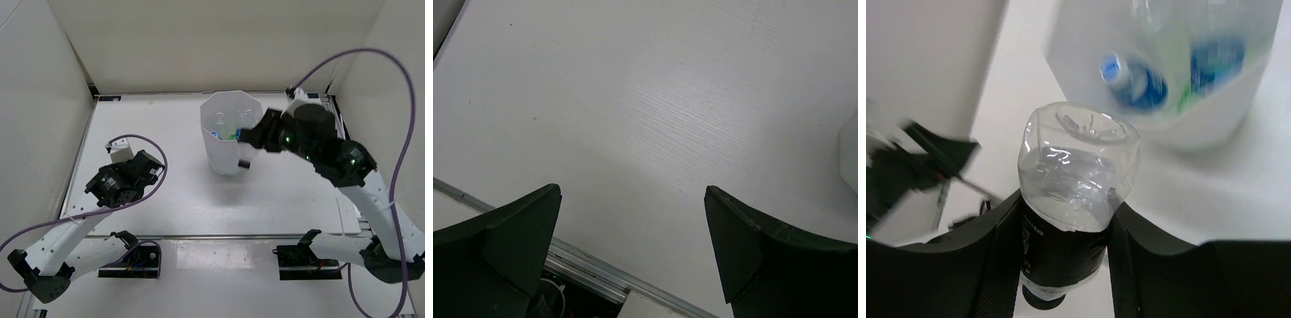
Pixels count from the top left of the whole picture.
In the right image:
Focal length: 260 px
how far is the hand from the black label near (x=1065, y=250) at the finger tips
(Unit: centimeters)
4.5
